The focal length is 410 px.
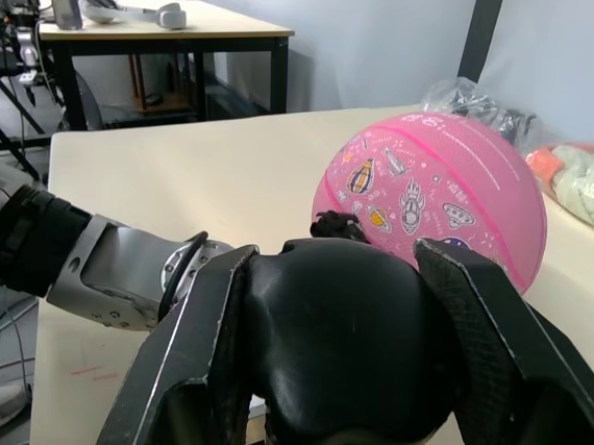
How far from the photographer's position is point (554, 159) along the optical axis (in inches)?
21.73

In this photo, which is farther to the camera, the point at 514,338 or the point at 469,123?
the point at 469,123

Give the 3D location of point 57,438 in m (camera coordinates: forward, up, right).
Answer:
(0.250, -0.134, -0.149)

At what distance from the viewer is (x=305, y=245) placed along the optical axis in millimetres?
87

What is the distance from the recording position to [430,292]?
0.083 m

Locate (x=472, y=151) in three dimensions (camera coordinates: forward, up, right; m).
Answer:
(0.262, 0.045, 0.112)

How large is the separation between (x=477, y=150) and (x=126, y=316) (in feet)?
0.800

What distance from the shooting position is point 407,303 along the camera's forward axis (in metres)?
0.075

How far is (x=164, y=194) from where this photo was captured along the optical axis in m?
0.519

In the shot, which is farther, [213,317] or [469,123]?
[469,123]

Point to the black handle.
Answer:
[333,348]

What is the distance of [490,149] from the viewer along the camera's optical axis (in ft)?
0.878

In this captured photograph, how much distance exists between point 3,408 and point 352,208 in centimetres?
122.4

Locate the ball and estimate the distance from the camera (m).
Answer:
(432, 192), 0.249 m

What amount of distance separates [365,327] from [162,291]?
0.654ft

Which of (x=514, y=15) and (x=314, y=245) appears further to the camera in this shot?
(x=514, y=15)

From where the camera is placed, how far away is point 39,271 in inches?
8.98

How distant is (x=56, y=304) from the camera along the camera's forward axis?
9.46 inches

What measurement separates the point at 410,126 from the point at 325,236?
0.102 metres
